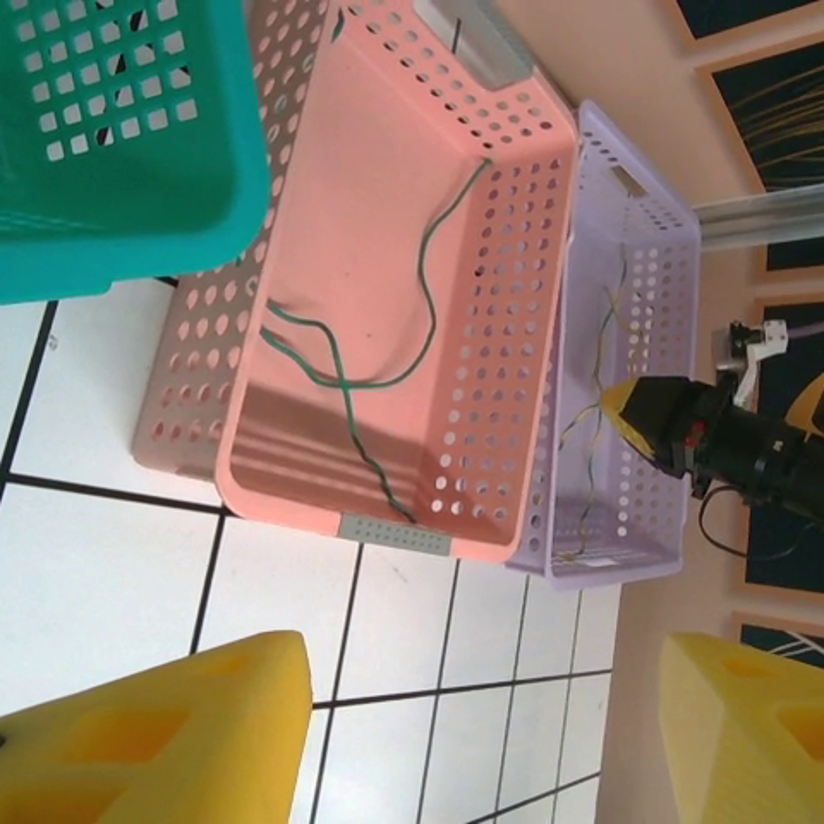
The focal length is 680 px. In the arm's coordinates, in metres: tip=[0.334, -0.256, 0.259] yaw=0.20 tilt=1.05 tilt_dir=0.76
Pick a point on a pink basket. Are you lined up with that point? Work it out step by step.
Pink basket: pixel (399, 124)
Going straight down, the gripper lands: left of the picture
Offset right in the picture ≈ 0.246 m
Offset up in the picture ≈ 0.224 m
Picture right, in the arm's axes = (cos(yaw), sin(yaw)) = (cos(0.20), sin(0.20)) = (0.980, 0.199)
Picture up, in the arm's axes = (-sin(yaw), cos(yaw)) = (-0.199, 0.980)
Move = offset right × picture right + offset up × picture up = 0.246 × (0.980, 0.199) + 0.224 × (-0.199, 0.980) = (0.197, 0.268) m
New position = tip + move = (0.334, -0.256) + (0.197, 0.268) = (0.531, 0.012) m
Distance to move = √(0.197² + 0.268²) = 0.333 m
Lined up (within 0.02 m)? 0.333 ≥ 0.02, so no
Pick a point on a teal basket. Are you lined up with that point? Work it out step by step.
Teal basket: pixel (96, 158)
Going straight down, the gripper lands: left of the picture
Offset right in the picture ≈ 0.045 m
Offset up in the picture ≈ 0.130 m
Picture right, in the arm's axes = (cos(yaw), sin(yaw)) = (cos(0.20), sin(0.20)) = (0.980, 0.199)
Picture up, in the arm's axes = (-sin(yaw), cos(yaw)) = (-0.199, 0.980)
Move = offset right × picture right + offset up × picture up = 0.045 × (0.980, 0.199) + 0.130 × (-0.199, 0.980) = (0.018, 0.136) m
New position = tip + move = (0.334, -0.256) + (0.018, 0.136) = (0.352, -0.120) m
Distance to move = √(0.018² + 0.136²) = 0.137 m
Lined up (within 0.02 m)? 0.137 ≥ 0.02, so no
